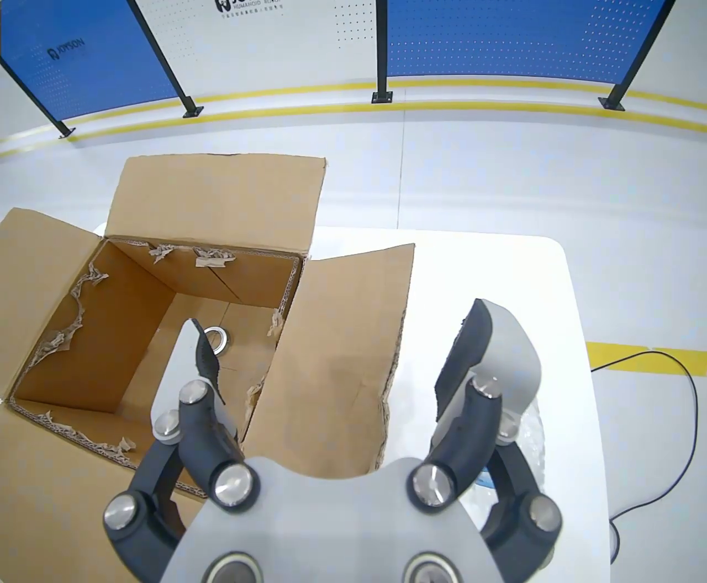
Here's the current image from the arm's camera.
Input: Does the roll at pixel 217,336 lie farther from the camera than the surface at 265,412? Write 1 for yes and 0 for no.
Output: 1
Input: Checking: how far is the surface at 399,134 from my camera right now? Reply in plain English.
Output: Maybe 160.3 centimetres.
Input: How far does the surface at 534,146 lie from the point of view of this shot? Reply in plain English.
Output: 142.4 centimetres from the camera.
Input: How far are the surface at 534,146 and the roll at pixel 217,336 from each other? Reply in plain English.
Output: I get 184.2 centimetres.
